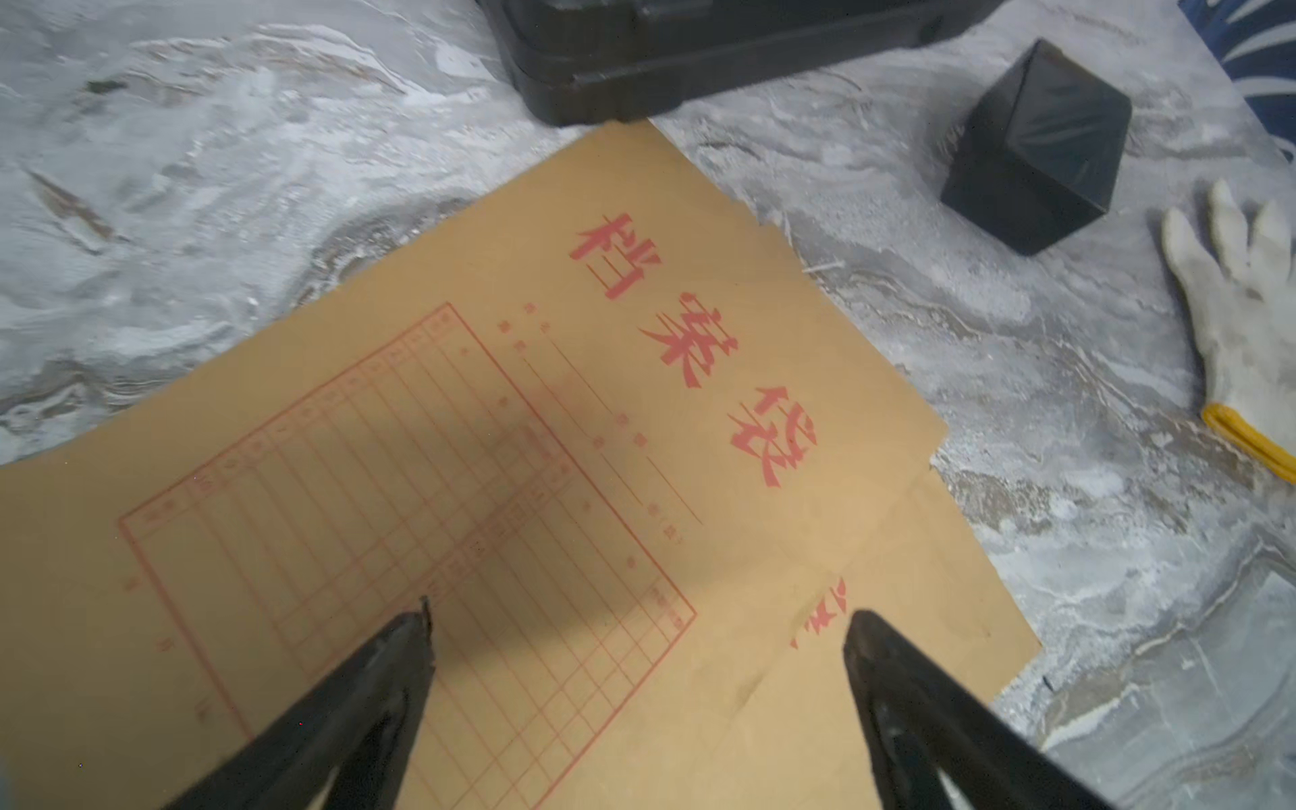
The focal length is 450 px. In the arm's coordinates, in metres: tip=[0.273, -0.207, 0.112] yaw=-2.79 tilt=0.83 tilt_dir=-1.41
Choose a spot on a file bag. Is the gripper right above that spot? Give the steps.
File bag: at (491, 420)
Where the gripper would land: (592, 598)
Error right in the picture ≈ -0.046 m
Error up in the picture ≈ 0.068 m
Picture right, in the arm's axes = (cos(yaw), sin(yaw)) = (cos(-2.79), sin(-2.79)) = (-0.939, -0.344)
Picture up, in the arm's axes = (-sin(yaw), cos(yaw)) = (0.344, -0.939)
Move = error right × picture right + error up × picture up = -0.046 × (-0.939, -0.344) + 0.068 × (0.344, -0.939) = (0.067, -0.048) m
Target = tip + move = (0.273, -0.207) + (0.067, -0.048) = (0.340, -0.255) m
Distance to move = √(0.067² + (-0.048)²) = 0.082 m
Lined up (within 0.02 m)? 0.082 ≥ 0.02, so no
